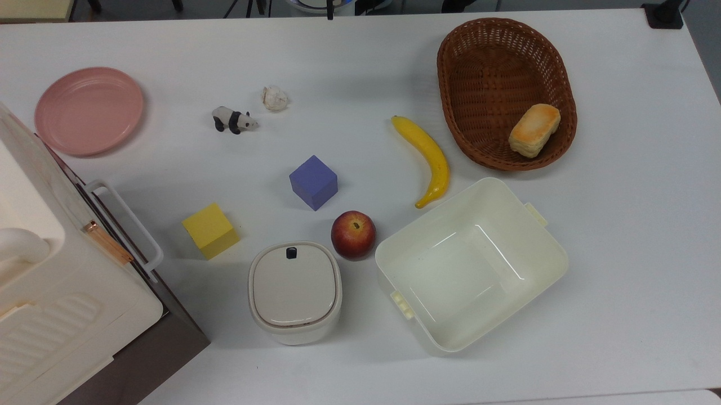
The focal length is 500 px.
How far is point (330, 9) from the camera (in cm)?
65.9
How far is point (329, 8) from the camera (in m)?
0.66
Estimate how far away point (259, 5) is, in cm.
66.4
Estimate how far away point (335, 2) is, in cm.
65.6
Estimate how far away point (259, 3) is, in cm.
65.8
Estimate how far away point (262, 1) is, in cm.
66.9
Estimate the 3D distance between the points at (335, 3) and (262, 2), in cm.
9.9
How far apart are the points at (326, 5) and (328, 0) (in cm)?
1.2
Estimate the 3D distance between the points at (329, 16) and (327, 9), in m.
0.01
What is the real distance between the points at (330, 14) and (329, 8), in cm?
1.7
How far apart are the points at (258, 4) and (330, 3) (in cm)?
9.6
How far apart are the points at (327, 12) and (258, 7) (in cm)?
9.2
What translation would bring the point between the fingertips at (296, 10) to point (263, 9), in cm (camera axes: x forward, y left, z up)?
-0.5, 4.3, 0.0
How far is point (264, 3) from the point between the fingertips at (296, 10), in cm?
4.3
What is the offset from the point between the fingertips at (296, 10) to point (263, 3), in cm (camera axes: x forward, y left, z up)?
-0.8, 4.2, 0.7
